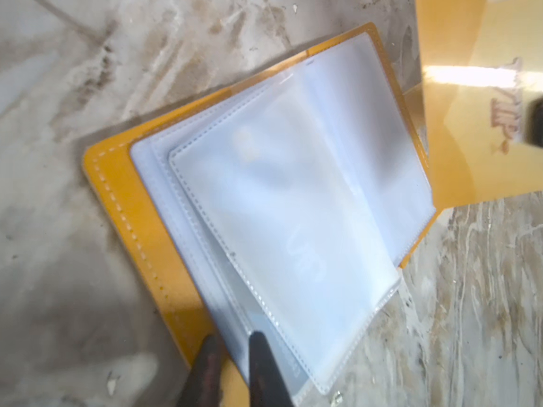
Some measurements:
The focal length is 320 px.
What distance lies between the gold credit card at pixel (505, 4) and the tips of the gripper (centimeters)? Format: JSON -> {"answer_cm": 13.9}
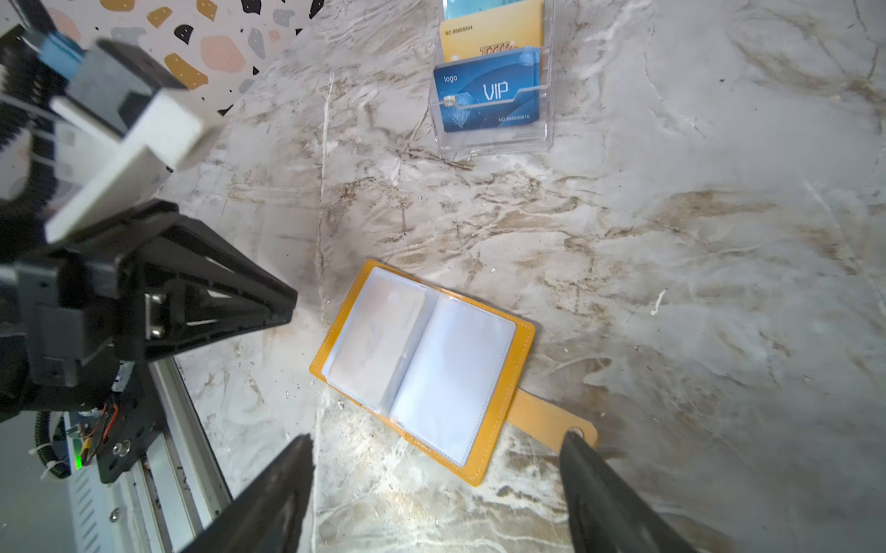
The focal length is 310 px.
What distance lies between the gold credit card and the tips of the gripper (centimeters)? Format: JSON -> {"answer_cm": 29.9}
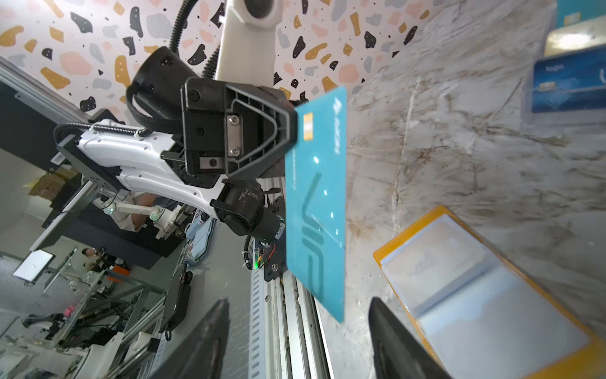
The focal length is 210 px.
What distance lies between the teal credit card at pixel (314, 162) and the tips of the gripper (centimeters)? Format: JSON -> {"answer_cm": 6.2}
